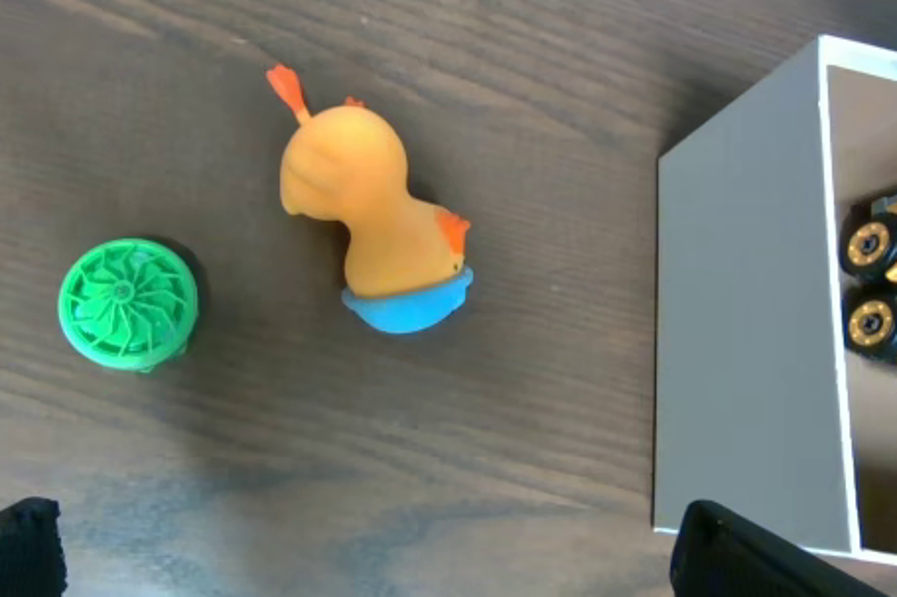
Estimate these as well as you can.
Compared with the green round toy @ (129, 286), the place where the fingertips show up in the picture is lower.
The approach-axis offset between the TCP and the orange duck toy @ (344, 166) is 7 inches.
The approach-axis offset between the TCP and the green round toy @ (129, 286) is 6 inches.
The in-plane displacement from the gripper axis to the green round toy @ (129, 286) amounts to 3 inches left and 1 inch down.
